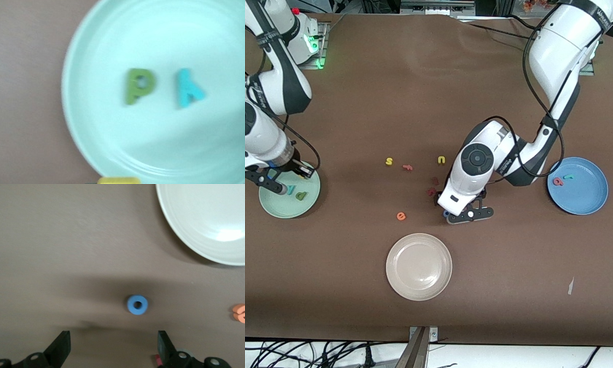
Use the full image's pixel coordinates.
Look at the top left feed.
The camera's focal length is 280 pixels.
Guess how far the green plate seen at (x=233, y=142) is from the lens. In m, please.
0.255 metres
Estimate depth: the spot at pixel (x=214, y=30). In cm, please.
24.4 centimetres
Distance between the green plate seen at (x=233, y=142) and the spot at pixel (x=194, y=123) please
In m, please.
0.040 metres
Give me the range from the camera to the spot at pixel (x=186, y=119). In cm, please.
25.6 centimetres
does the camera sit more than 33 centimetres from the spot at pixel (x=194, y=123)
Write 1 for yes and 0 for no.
0
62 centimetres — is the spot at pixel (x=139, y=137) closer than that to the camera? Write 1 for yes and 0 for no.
1
